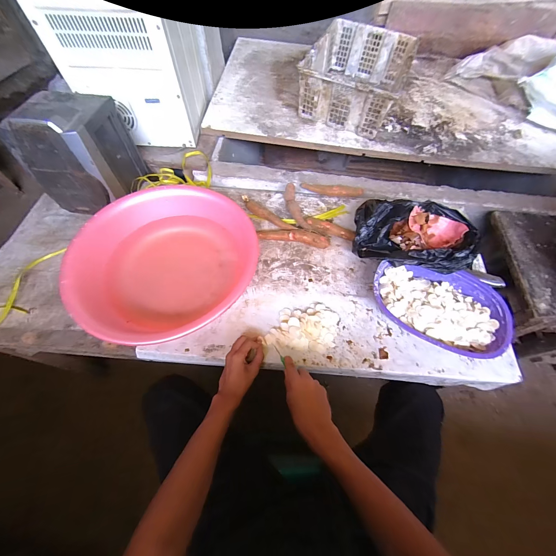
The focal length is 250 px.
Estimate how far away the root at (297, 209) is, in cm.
78.4
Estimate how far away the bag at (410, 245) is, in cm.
67.6
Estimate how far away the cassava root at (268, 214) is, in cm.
76.7
